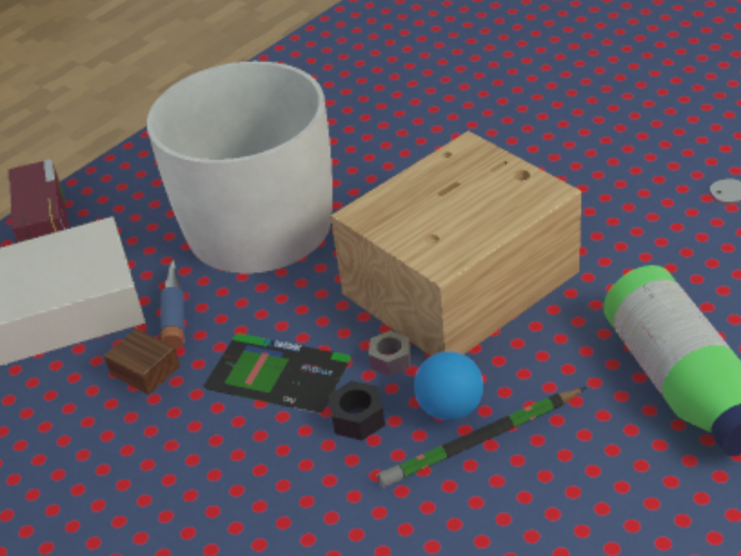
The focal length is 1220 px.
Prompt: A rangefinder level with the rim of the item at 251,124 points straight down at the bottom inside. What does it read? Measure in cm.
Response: 10.1

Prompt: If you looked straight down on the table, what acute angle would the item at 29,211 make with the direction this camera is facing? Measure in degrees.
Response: 10

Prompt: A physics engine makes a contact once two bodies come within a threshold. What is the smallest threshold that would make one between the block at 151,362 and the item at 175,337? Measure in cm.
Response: 0.4

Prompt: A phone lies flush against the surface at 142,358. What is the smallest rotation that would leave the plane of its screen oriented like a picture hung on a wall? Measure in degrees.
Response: 89

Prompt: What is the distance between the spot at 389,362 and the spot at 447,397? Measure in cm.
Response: 6.6

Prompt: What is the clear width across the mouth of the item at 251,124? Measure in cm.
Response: 11.8

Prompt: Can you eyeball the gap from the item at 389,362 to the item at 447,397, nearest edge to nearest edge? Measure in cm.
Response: 2.6

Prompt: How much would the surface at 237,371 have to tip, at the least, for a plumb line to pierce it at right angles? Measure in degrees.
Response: 0

